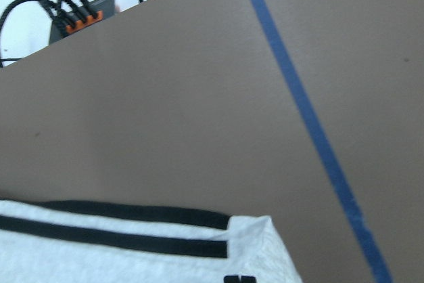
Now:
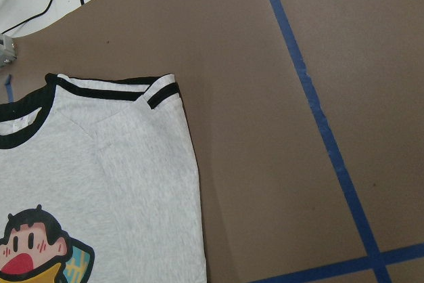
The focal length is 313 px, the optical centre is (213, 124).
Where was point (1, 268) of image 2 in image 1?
out of view
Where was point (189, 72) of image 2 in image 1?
[168, 198]
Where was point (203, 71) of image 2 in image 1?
[191, 199]
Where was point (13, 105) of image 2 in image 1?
out of view
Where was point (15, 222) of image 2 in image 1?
out of view
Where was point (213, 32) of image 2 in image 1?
[206, 137]
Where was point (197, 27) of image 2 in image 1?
[180, 125]
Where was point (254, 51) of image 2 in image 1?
[273, 176]
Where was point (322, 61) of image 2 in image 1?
[384, 204]
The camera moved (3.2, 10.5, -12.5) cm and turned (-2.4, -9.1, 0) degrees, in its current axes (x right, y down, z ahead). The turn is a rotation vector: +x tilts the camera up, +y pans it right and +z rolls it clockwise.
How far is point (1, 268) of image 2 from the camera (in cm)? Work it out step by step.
In image 1: out of view, so can't triangulate
Depth by eye ~ 40.4 cm
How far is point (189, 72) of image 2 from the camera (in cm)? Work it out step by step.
In image 1: (168, 198)
Lens distortion: small
Corrected for the turn = (168, 198) rotated by (2.4, 9.1, 0) degrees = (218, 184)
Disparity in y = 184 - 72 = 112 px
Pixels from centre = 184 - 124 = 60 px
Depth = (focal length * move down - pixels from centre * move ahead) / disparity = (313 * 10.5 - 60 * (-12.5)) / 112 = (3286.5 - (-750)) / 112 = 4036.5 / 112 = 36.0 cm
